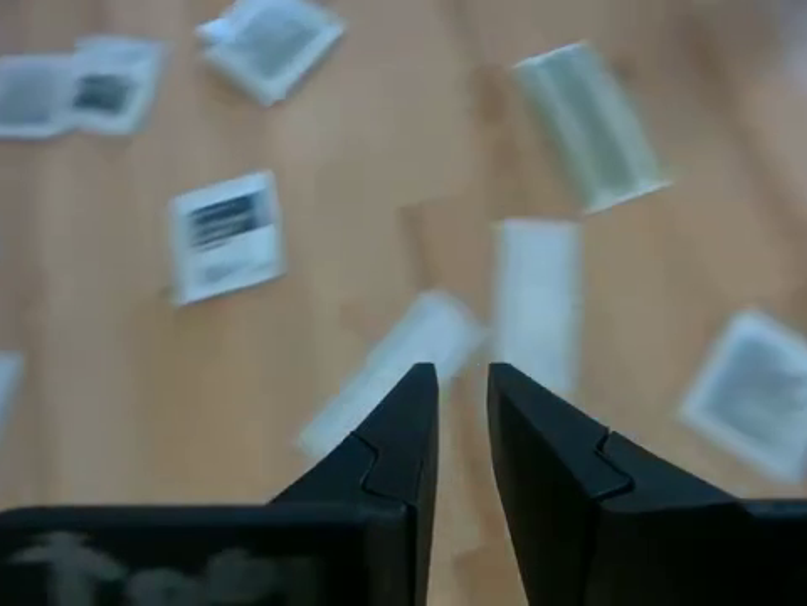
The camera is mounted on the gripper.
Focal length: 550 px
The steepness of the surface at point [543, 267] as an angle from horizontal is 0 deg.
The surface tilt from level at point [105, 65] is 1 deg.
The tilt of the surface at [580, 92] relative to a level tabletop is 0 deg.
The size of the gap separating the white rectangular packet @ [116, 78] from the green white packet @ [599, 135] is 18.8 centimetres.
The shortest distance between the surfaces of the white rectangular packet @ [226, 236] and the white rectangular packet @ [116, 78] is 5.1 centimetres.
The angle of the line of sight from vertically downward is 16 deg.
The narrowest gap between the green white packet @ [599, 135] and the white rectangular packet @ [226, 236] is 13.0 centimetres.
